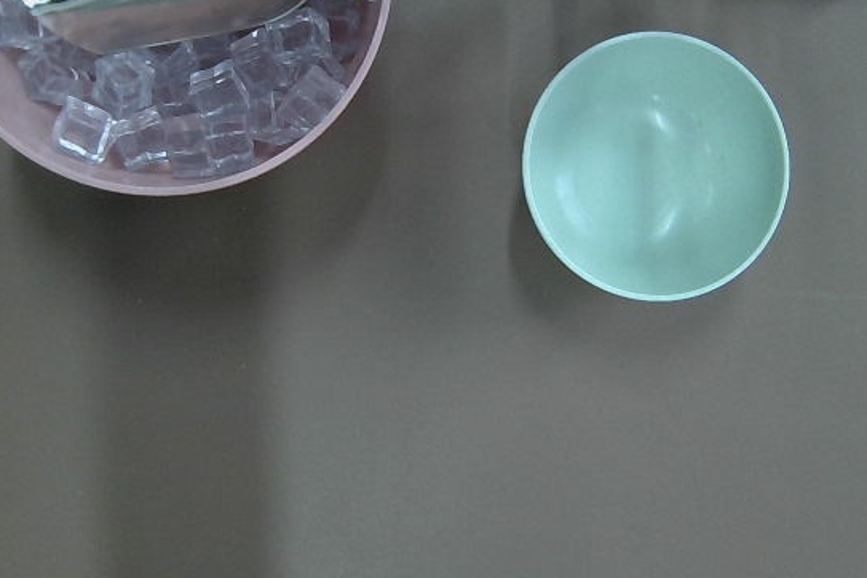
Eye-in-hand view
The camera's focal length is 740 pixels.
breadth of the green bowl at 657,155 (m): 0.134
